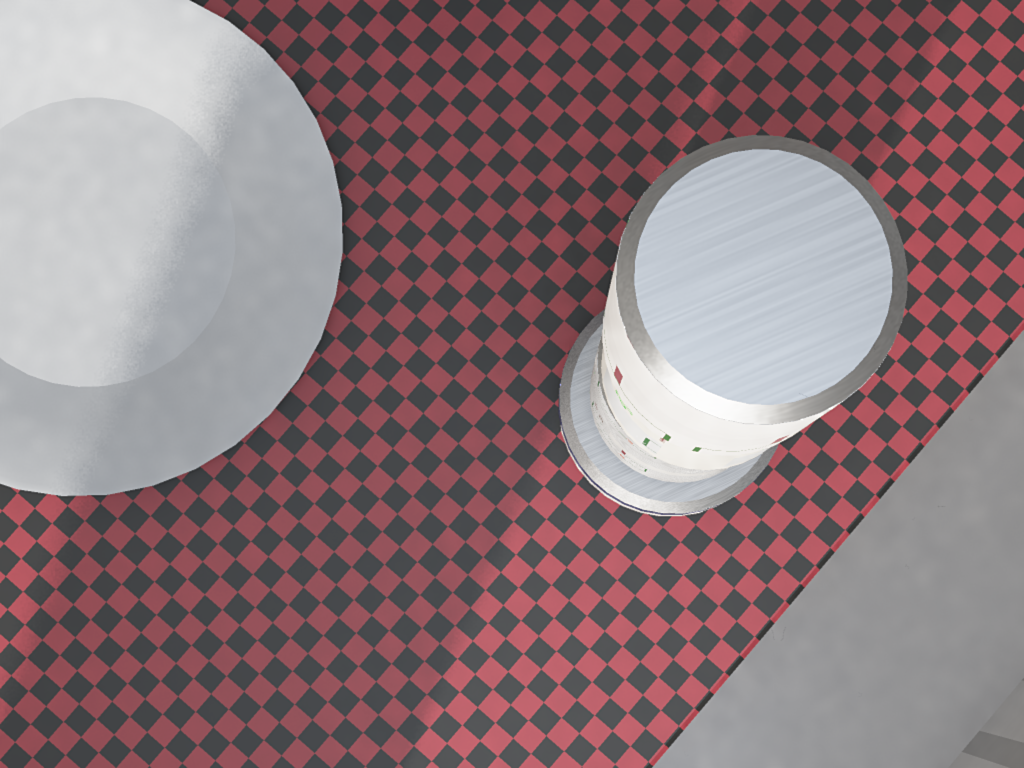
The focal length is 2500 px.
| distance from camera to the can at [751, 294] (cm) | 56.1 |
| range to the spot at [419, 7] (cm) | 97.6 |
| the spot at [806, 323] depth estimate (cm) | 56.0 |
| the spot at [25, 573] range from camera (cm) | 95.8 |
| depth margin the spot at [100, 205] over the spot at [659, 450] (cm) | 20.1 |
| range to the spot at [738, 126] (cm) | 97.1 |
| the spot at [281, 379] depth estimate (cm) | 94.5 |
